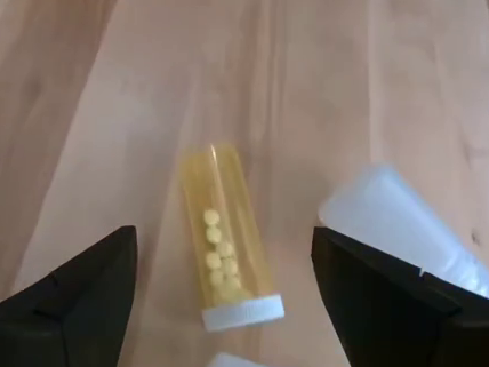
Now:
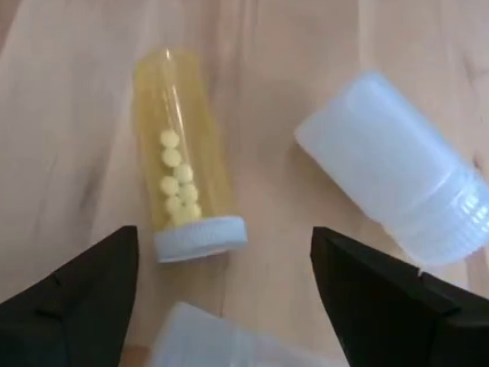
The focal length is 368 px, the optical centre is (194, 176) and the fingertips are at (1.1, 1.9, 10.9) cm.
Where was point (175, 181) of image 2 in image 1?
[217, 256]
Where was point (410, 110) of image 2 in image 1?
[418, 201]
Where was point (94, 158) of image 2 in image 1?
[146, 231]
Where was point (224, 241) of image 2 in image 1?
[264, 316]
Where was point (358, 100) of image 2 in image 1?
[373, 191]
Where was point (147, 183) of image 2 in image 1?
[195, 259]
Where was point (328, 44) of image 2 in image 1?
[344, 127]
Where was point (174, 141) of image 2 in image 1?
[214, 219]
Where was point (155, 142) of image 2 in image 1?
[200, 221]
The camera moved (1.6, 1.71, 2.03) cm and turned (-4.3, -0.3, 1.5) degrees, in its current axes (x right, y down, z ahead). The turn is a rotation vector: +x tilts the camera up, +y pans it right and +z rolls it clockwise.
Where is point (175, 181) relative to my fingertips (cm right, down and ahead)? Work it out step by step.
In image 1: (217, 256)
Lens distortion: small
Corrected for the turn = (217, 256) rotated by (4.3, 0.3, -1.5) degrees = (220, 227)
Disparity in y = 227 - 181 = 46 px
Pixels from centre = 227 - 176 = 51 px
Depth = (focal length * move down - pixels from centre * move ahead) / disparity = (368 * 1.71 - 51 * 2.03) / 46 = (629.28 - 103.53) / 46 = 525.75 / 46 = 11.4 cm
Right of the camera = (x - centre x) * depth / focal length = (175 - 194) * 11.4 / 368 = -0.6 cm
Down from the camera = (y - centre y) * depth / focal length = (181 - 176) * 11.4 / 368 = 0.2 cm
From the fingertips = (right, down, depth) - fingertips = (-0.6, 0.2, 11.4) - (1.1, 1.9, 10.9) = (-1.7, -1.7, 0.5) cm
Between the fingers? maybe
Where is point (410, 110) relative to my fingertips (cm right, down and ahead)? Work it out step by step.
In image 1: (418, 201)
Lens distortion: small
Corrected for the turn = (418, 201) rotated by (4.3, 0.3, -1.5) degrees = (420, 167)
Disparity in y = 167 - 110 = 57 px
Pixels from centre = 167 - 176 = -9 px
Depth = (focal length * move down - pixels from centre * move ahead) / disparity = (368 * 1.71 - (-9) * 2.03) / 57 = (629.28 - (-18.27)) / 57 = 647.55 / 57 = 11.4 cm
Right of the camera = (x - centre x) * depth / focal length = (410 - 194) * 11.4 / 368 = 6.7 cm
Down from the camera = (y - centre y) * depth / focal length = (110 - 176) * 11.4 / 368 = -2.0 cm
From the fingertips = (right, down, depth) - fingertips = (6.7, -2.0, 11.4) - (1.1, 1.9, 10.9) = (5.6, -3.9, 0.5) cm
Between the fingers? no
